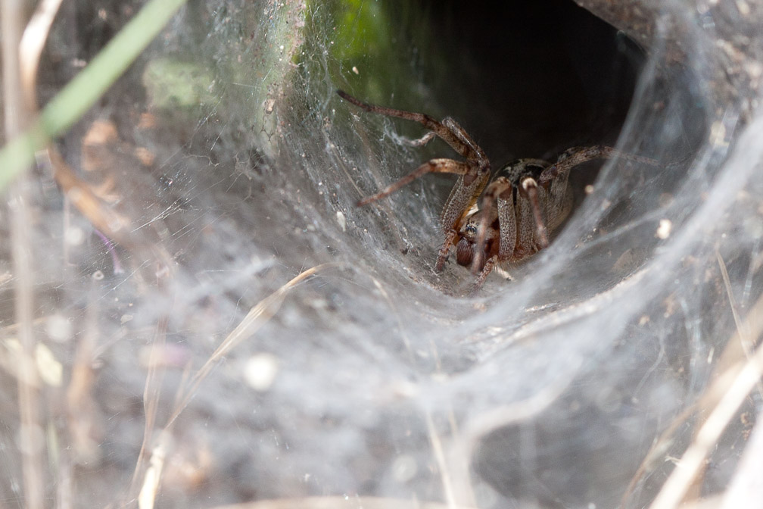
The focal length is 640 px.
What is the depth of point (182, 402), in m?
0.058
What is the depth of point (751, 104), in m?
0.052
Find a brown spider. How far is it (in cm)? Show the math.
Location: (501, 200)
Edges: (337, 92), (657, 163)
Size in the image = √((657 - 337)² + (163 - 92)²) = 328 px
Real size ≈ 3.7 cm
Depth = focal length · real size / size in the image = 640 · 3.7 / 328 = 7.2 cm
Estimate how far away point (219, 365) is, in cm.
5.9
